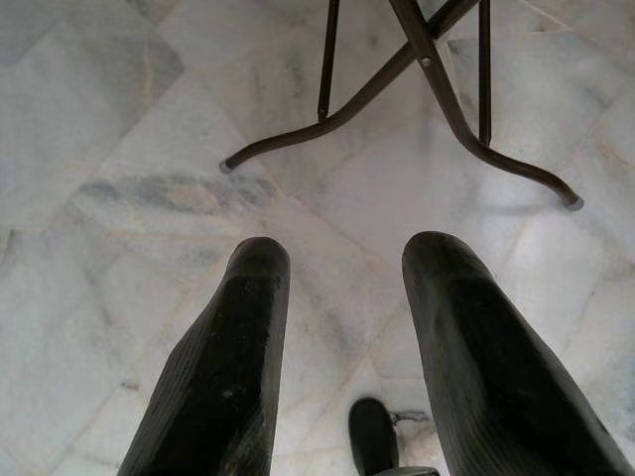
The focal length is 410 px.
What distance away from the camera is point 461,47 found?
2.642ft

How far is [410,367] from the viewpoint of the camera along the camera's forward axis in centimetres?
66.8

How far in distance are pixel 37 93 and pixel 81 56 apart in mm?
126

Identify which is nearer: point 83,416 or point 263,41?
point 83,416

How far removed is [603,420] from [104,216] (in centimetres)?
93.3

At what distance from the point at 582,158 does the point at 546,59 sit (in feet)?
0.72

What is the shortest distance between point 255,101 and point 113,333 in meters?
0.52

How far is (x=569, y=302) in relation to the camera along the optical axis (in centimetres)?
67.2

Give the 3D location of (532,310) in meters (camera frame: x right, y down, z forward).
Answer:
(0.352, 0.121, 0.672)

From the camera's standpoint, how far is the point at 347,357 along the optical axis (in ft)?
2.23

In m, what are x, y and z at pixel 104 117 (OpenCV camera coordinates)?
(-0.456, -0.255, 0.842)

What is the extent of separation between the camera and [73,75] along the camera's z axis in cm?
87.3

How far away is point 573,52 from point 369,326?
68.2cm

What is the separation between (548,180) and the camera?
0.62m

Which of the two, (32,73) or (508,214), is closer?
(508,214)

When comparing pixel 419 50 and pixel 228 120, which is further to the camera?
pixel 228 120

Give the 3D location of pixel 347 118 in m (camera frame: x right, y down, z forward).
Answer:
(0.038, -0.173, 0.581)

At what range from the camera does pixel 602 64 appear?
0.79 meters

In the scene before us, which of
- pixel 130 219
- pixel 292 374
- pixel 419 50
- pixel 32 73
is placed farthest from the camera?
pixel 32 73

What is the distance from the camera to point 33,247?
0.77m

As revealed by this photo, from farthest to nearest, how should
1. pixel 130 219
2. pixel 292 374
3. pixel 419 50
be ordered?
pixel 130 219 → pixel 292 374 → pixel 419 50

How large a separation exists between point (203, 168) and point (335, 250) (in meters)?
0.30

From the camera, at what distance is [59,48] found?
889 mm
